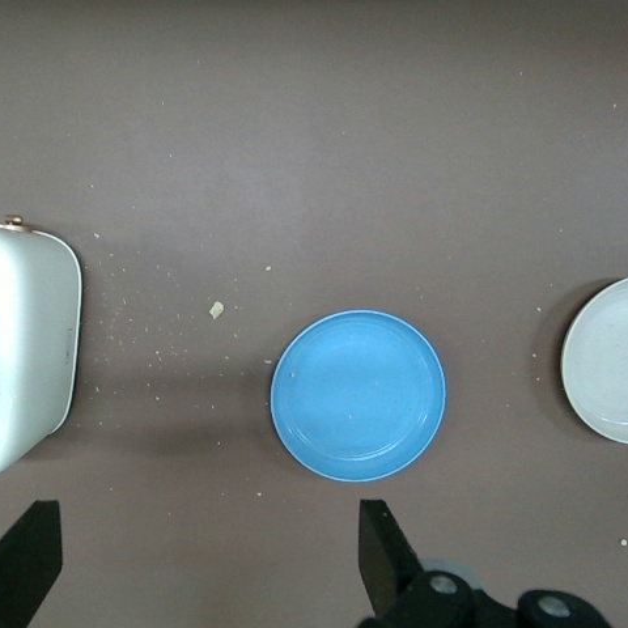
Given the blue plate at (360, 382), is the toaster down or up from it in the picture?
up

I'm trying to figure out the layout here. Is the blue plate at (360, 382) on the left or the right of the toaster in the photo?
right

